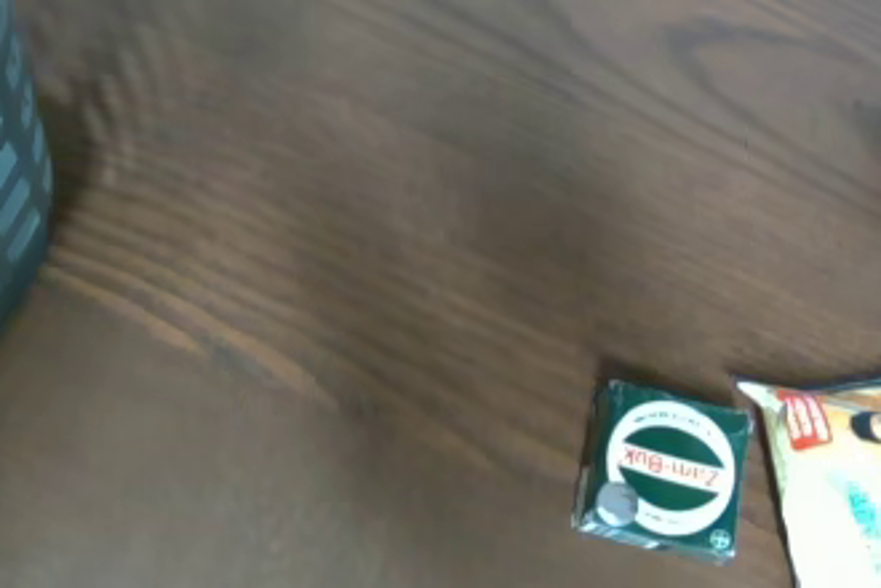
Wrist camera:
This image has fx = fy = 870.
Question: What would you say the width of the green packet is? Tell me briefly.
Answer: For the green packet, the width is 63 mm.

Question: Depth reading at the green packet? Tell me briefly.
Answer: From the viewpoint of this photo, the green packet is 358 mm away.

